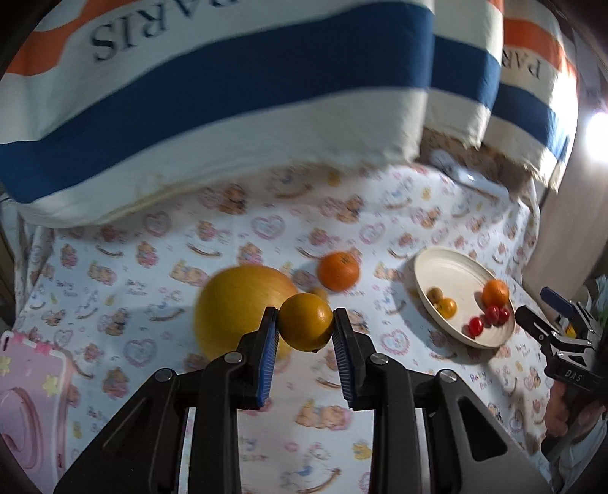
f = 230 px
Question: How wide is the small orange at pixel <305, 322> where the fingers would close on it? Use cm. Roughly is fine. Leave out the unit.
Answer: 3

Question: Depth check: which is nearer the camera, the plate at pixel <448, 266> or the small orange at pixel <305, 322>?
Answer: small orange

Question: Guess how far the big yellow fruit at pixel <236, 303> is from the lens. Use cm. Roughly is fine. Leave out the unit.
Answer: 14

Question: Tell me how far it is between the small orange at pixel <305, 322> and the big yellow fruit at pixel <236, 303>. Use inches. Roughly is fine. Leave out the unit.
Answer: 2

